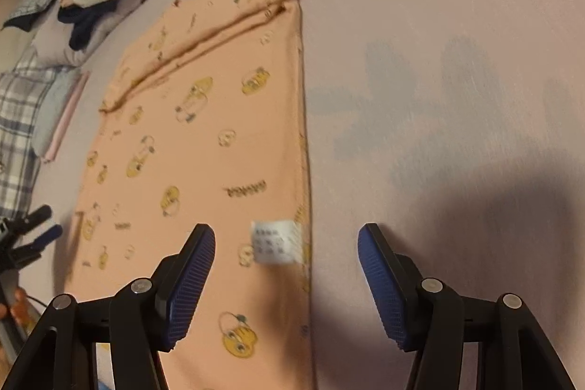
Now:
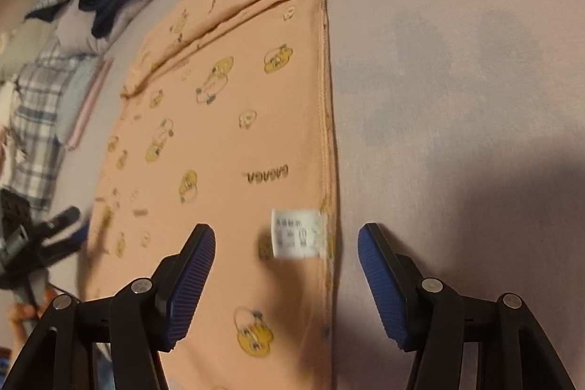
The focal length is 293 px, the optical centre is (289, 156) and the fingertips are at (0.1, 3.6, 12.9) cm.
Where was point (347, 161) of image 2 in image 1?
[319, 176]
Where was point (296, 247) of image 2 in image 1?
[274, 254]
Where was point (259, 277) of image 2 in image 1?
[241, 283]
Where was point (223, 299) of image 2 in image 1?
[212, 304]
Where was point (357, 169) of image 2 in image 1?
[328, 183]
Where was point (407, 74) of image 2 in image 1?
[374, 98]
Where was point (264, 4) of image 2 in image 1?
[242, 26]
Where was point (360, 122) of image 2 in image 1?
[330, 141]
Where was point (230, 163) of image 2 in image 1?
[210, 179]
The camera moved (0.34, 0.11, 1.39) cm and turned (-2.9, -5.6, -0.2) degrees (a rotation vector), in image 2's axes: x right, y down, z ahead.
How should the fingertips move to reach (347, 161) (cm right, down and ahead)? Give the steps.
Same point in image 1: (319, 176)
Lens distortion: small
With the camera's turn undone = (319, 176) rotated by (2.9, 5.6, 0.2) degrees = (348, 161)
Parallax in x = 348 - 347 = 1 px, too small to triangulate
Depth by eye ≈ 13.0 cm
Right of the camera = (x - centre x) × depth / focal length = (347 - 289) × 13.0 / 293 = 2.6 cm
Down from the camera = (y - centre y) × depth / focal length = (161 - 156) × 13.0 / 293 = 0.2 cm
From the fingertips = (right, down, depth) - fingertips = (2.6, 0.2, 13.0) - (0.1, 3.6, 12.9) = (2.5, -3.4, 0.1) cm
Between the fingers? no
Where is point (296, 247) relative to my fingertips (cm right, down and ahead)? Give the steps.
Same point in image 1: (274, 254)
Lens distortion: small
With the camera's turn undone = (274, 254) rotated by (2.9, 5.6, 0.2) degrees = (302, 238)
Parallax in y = 238 - 247 = -9 px, too small to triangulate
Depth by eye ≈ 12.0 cm
Right of the camera ≈ 0.3 cm
Down from the camera ≈ 3.9 cm
From the fingertips = (right, down, depth) - fingertips = (0.3, 3.9, 12.0) - (0.1, 3.6, 12.9) = (0.2, 0.3, -0.9) cm
Between the fingers? yes
